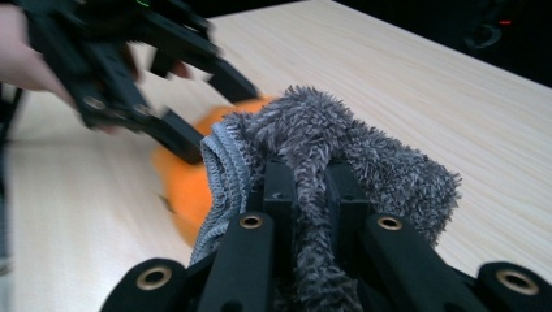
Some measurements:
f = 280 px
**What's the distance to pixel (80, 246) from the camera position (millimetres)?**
205 millimetres.

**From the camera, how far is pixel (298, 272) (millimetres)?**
76 millimetres.

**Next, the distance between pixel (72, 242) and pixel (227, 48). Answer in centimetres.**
34.4 centimetres.

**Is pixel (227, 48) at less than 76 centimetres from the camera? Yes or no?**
Yes.

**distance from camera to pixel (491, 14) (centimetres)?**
147.1 centimetres.

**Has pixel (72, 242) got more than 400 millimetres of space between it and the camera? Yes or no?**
No.

